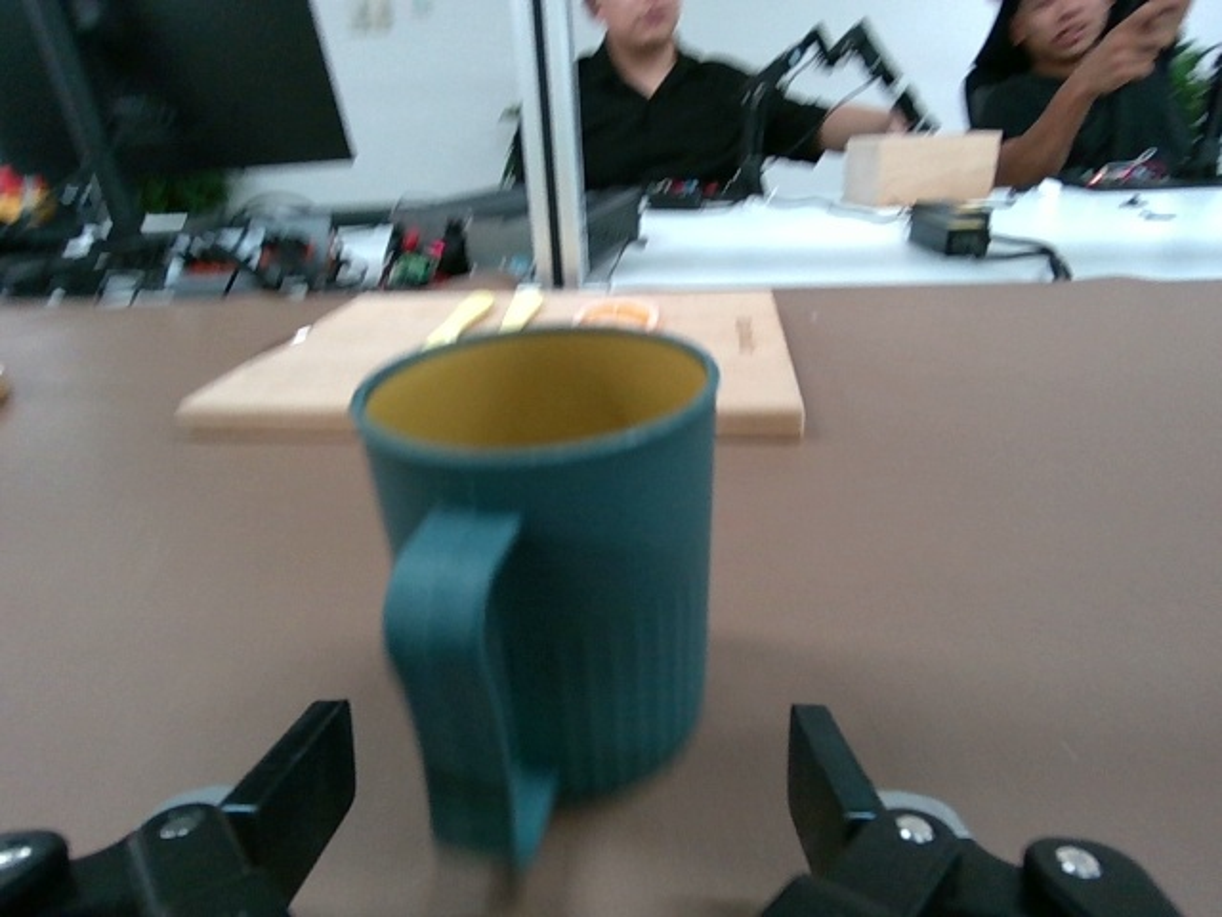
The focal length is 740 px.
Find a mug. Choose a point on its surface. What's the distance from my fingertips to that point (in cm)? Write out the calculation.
Where the fingertips would meet: pixel (570, 746), depth ≈ 16.4 cm
Mug: pixel (556, 572), depth ≈ 14.2 cm
Forward = object depth - fingertip depth = 14.2 - 16.4 = -2.2 cm
Right of the fingertips ≈ -0.1 cm
Down from the fingertips ≈ -4.2 cm
Total distance = √(forward² + right² + down²) = √((-2.2)² + (-0.1)² + (-4.2)²) = 4.7 cm
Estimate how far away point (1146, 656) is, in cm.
21.4
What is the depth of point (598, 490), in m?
0.14
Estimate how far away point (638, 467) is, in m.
0.14
